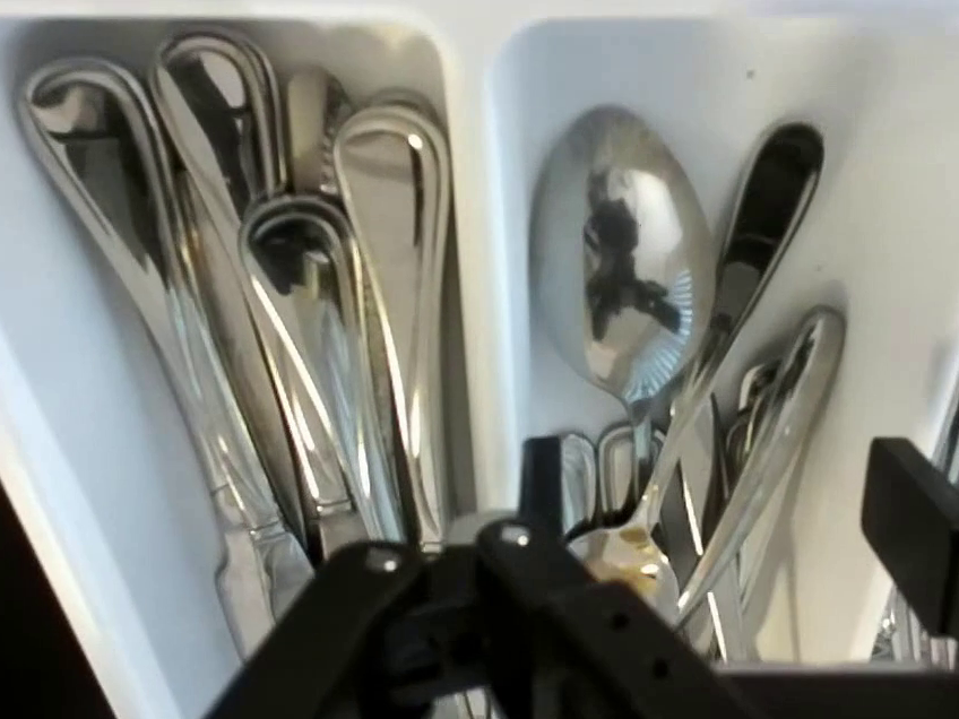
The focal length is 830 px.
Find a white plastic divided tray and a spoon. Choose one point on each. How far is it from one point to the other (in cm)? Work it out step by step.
White plastic divided tray: pixel (914, 77), depth ≈ 16.4 cm
Spoon: pixel (623, 263), depth ≈ 18.4 cm
Gap in the image plane ≈ 6.5 cm
Depth gap = 18.4 - 16.4 = 2.0 cm
Distance = sqrt(gap in the image plane^2 + depth gap^2) = sqrt(6.5^2 + 2.0^2) = 6.8 cm
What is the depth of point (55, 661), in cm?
25.9
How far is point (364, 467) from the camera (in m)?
0.201
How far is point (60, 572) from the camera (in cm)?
17.2
